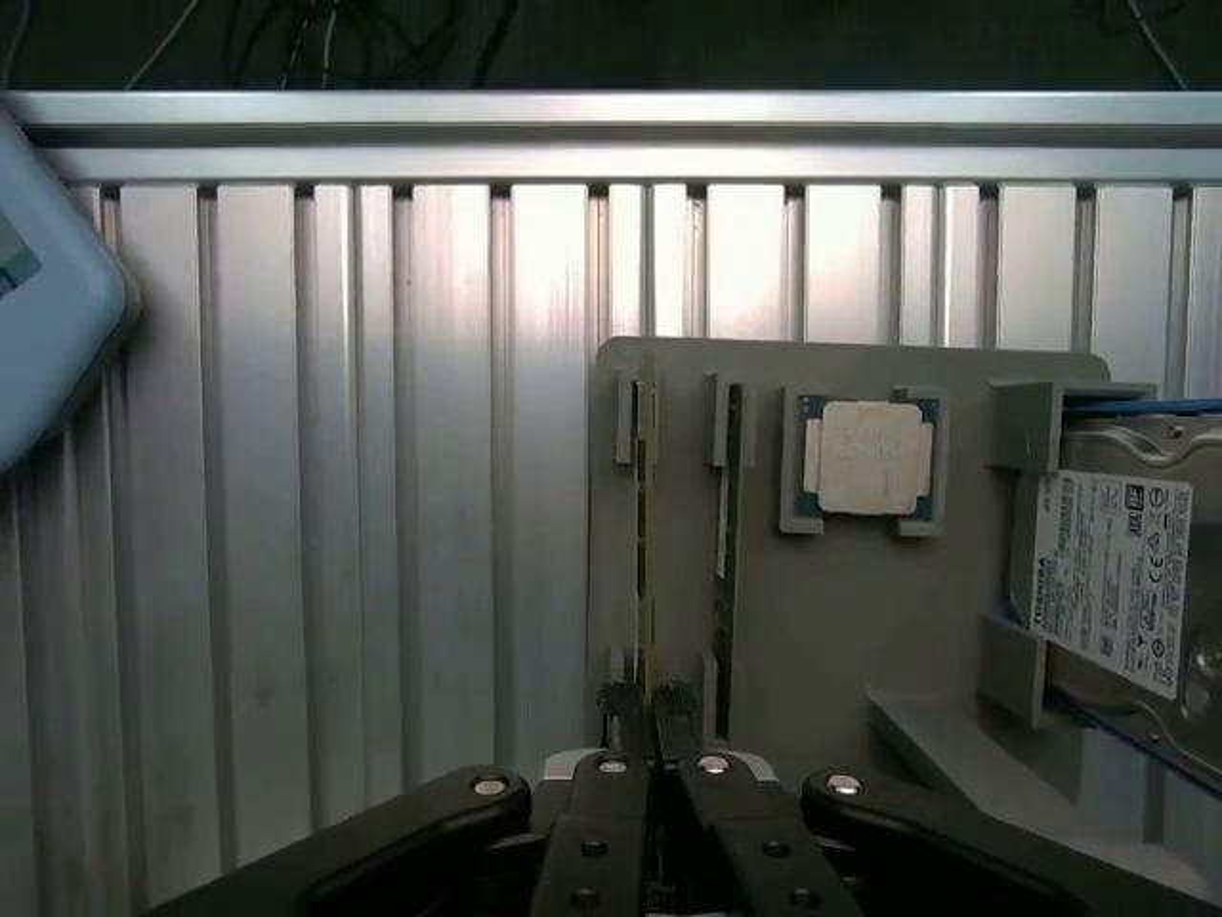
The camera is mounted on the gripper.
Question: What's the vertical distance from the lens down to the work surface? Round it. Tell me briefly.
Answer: It's 0.31 m up.

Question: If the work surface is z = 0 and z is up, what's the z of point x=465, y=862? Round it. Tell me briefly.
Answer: Its height is 0.22 m.

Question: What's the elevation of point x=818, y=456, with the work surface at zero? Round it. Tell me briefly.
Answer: Its height is 0.02 m.

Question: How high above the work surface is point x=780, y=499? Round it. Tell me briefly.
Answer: Its height is 0.02 m.

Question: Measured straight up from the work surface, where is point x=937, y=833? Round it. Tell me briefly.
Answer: Its height is 0.22 m.

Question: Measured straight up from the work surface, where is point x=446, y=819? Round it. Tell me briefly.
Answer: Its height is 0.22 m.

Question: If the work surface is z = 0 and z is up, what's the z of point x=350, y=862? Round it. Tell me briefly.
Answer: It's 0.23 m up.

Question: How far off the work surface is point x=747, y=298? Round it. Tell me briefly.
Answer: Its height is 0.00 m.

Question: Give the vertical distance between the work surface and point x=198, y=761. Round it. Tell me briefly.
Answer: Its height is 0.00 m.

